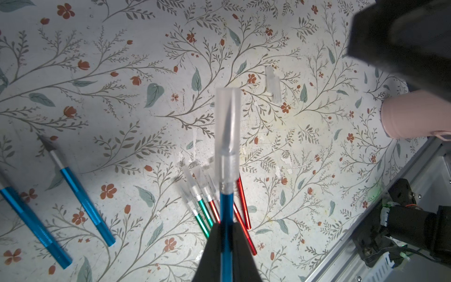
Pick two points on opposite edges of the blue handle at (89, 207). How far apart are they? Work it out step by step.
Actual size ≈ 9.3 cm
Edge pixels: (64, 168), (113, 243)
Size in the image = √((113 − 64)² + (243 − 168)²) = 90 px
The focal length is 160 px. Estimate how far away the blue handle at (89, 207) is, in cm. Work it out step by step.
Distance from the camera = focal length × actual size / size in the image = 160 × 9.3 / 90 = 16.5 cm
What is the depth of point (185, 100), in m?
0.218
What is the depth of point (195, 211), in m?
0.205
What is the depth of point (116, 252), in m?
0.180
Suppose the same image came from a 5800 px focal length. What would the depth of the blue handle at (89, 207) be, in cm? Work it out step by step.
Distance from the camera = focal length × actual size / size in the image = 5800 × 9.3 / 90 = 599.3 cm
